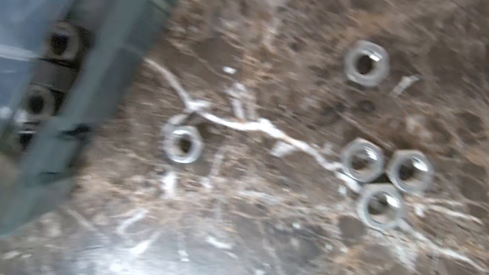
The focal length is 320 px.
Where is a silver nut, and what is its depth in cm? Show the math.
Location: (361, 154)
Edge pixels: (343, 148), (382, 172)
Span in pixels = sqrt((382 - 343)**2 + (172 - 148)**2) = 46 px
Real span ~ 2.4 cm
Distance = focal length * real span / span in pixels = 320 * 2.4 / 46 = 16.7 cm
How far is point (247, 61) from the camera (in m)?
0.197
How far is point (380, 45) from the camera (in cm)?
18.5
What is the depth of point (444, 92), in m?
0.181
